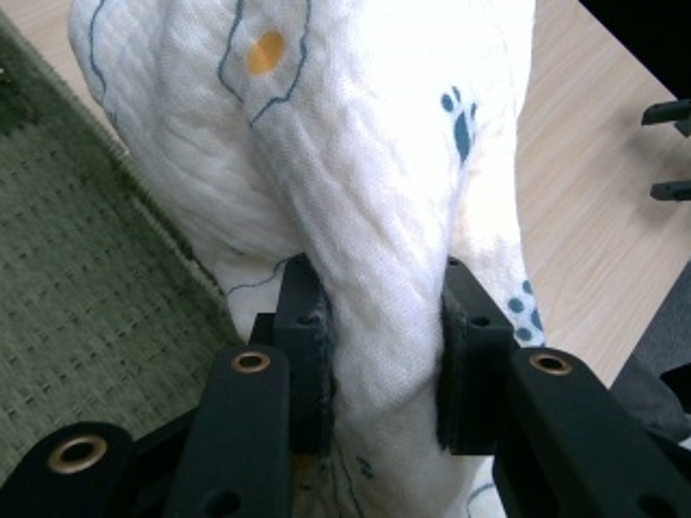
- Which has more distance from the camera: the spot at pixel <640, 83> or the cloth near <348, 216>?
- The spot at pixel <640, 83>.
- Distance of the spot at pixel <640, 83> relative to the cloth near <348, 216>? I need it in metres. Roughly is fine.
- ~0.60 metres.
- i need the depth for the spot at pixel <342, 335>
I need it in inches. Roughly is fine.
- ~3 inches.
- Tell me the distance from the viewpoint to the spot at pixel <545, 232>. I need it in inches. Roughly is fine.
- ~17 inches.
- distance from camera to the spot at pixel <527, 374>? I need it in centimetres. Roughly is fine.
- ~7 centimetres.
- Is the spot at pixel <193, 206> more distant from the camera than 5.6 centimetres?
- Yes.
